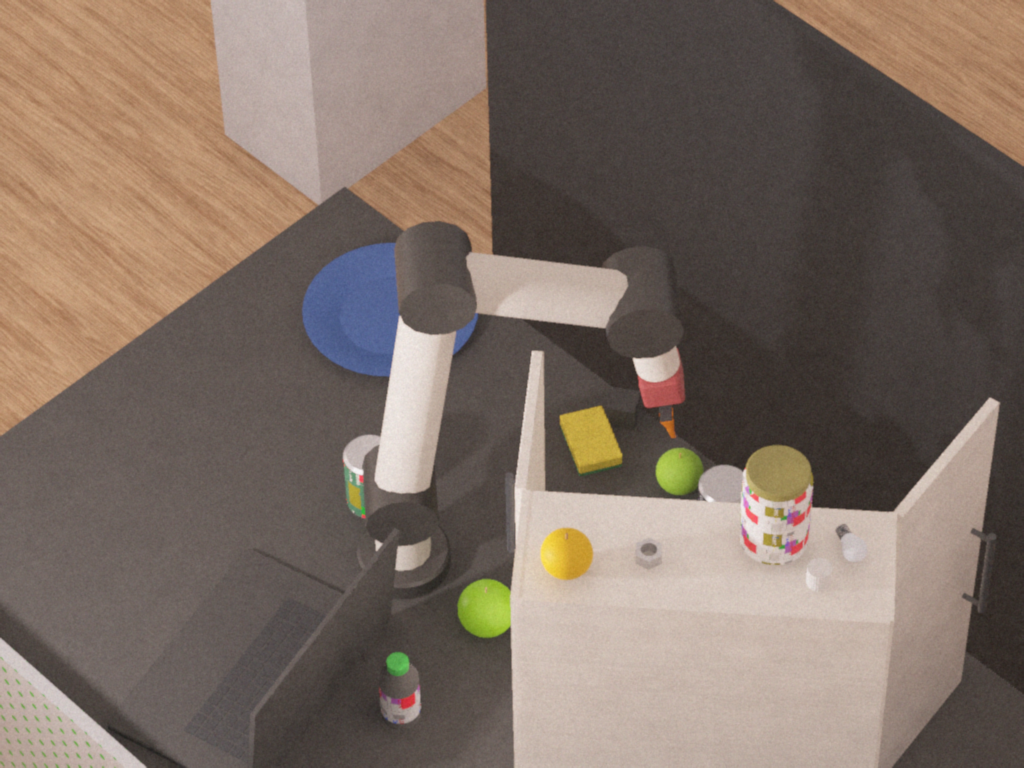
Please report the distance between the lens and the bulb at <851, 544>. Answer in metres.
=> 4.48 m
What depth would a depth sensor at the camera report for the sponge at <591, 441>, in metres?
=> 5.38 m
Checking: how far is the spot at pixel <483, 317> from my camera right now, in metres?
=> 5.57 m
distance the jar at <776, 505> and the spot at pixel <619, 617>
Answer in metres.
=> 0.24 m
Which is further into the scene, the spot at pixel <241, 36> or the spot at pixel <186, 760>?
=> the spot at pixel <241, 36>
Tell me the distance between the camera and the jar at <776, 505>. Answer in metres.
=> 4.40 m
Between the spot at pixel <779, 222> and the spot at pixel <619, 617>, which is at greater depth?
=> the spot at pixel <779, 222>
